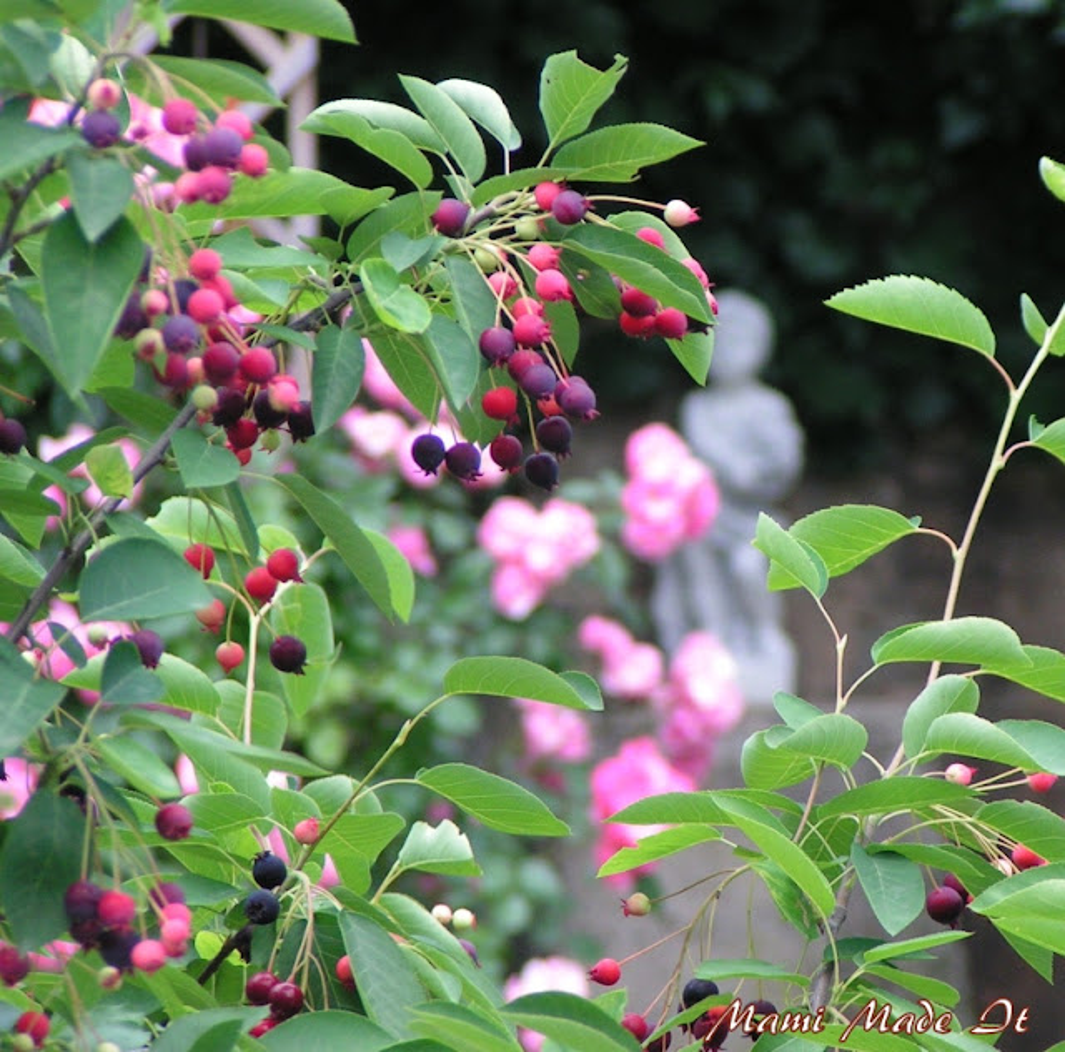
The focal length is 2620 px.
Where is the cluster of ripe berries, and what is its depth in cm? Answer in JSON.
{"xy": [538, 345], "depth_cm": 85.4}
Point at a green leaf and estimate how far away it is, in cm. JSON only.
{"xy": [85, 293], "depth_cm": 69.7}
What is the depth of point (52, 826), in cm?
71.7
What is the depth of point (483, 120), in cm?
88.2
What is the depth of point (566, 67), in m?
0.837
